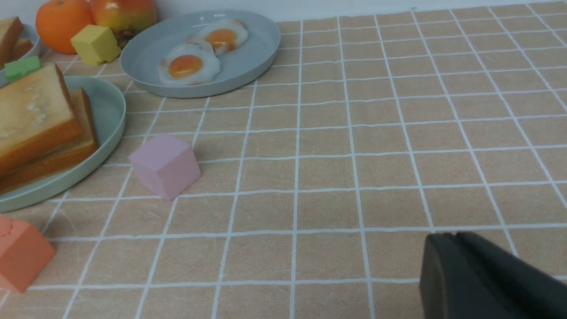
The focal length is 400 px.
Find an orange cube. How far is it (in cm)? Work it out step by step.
Pixel: (26, 250)
Opposite edges: (27, 223), (27, 288)
Size in the image = 288 - 223 = 65 px
Actual size ≈ 4.5 cm
Distance = focal length · actual size / size in the image = 400 · 4.5 / 65 = 27.7 cm
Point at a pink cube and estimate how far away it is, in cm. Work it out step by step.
Pixel: (164, 161)
Opposite edges: (148, 141), (185, 190)
Size in the image = √((185 - 148)² + (190 - 141)²) = 61 px
Actual size ≈ 4.8 cm
Distance = focal length · actual size / size in the image = 400 · 4.8 / 61 = 31.5 cm
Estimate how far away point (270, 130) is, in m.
0.37
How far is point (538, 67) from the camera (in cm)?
41.1
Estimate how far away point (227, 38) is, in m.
0.49
